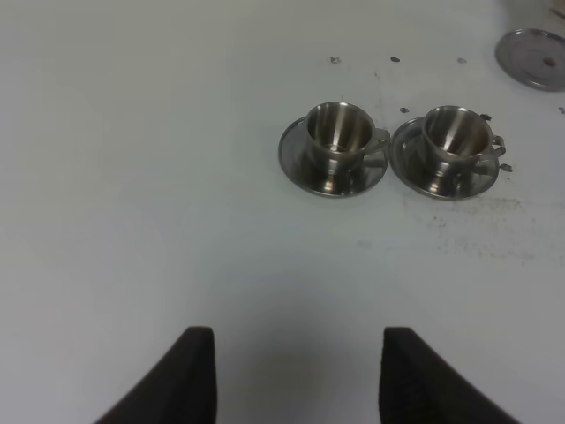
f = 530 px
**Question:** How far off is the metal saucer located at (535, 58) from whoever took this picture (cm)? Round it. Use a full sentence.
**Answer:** The metal saucer located at (535, 58) is at a depth of 53 cm.

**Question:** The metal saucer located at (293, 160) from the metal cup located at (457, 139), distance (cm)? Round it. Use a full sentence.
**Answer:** The distance from the metal saucer located at (293, 160) to the metal cup located at (457, 139) is 14 cm.

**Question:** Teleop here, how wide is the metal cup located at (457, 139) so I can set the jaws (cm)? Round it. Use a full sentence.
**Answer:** Measured across, the metal cup located at (457, 139) comes to 6 cm.

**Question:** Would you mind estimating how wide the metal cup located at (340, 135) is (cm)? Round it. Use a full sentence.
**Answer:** A gripper closing on the metal cup located at (340, 135) needs an opening of about 6 cm.

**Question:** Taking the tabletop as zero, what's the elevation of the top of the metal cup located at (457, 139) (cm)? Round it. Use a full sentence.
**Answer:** Measured up from the tabletop, the highest point of the metal cup located at (457, 139) is at 4 cm.

